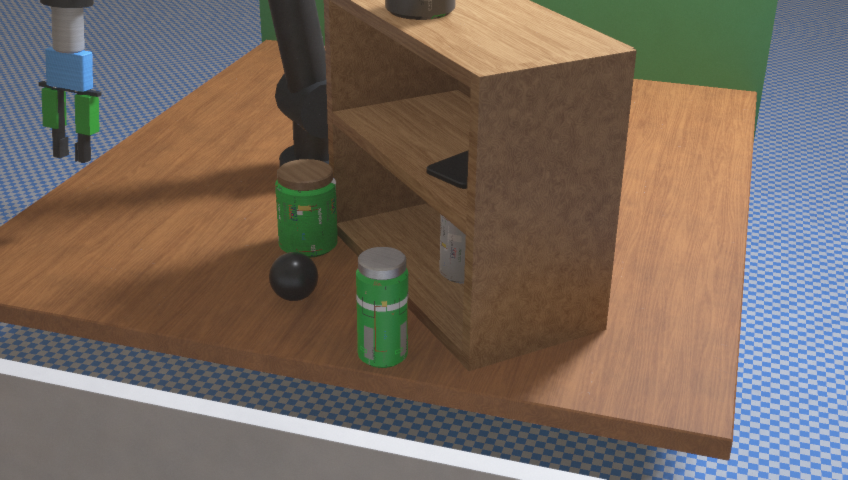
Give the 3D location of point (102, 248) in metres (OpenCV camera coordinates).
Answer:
(-0.459, 0.012, 1.525)

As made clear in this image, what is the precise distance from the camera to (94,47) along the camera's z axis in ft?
14.249

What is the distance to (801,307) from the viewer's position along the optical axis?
2619 millimetres

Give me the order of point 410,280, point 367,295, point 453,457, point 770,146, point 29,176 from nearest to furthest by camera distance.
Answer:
point 453,457, point 367,295, point 410,280, point 29,176, point 770,146

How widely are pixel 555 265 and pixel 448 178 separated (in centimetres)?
16.4

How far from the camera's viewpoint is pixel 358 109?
4.891ft

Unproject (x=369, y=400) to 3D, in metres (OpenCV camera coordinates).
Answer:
(-0.116, 0.340, 2.265)

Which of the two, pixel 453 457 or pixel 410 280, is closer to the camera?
pixel 453 457

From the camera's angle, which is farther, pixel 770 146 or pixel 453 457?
pixel 770 146

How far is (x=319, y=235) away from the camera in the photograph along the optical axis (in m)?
1.489

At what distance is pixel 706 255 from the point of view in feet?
5.009

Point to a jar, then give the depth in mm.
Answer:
[306, 207], 1463 mm

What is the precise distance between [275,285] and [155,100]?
2.623 m

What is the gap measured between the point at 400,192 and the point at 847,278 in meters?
1.619

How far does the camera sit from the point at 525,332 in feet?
4.214

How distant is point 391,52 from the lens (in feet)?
4.875

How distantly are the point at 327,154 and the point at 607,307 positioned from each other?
0.584 meters

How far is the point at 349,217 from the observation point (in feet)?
5.152
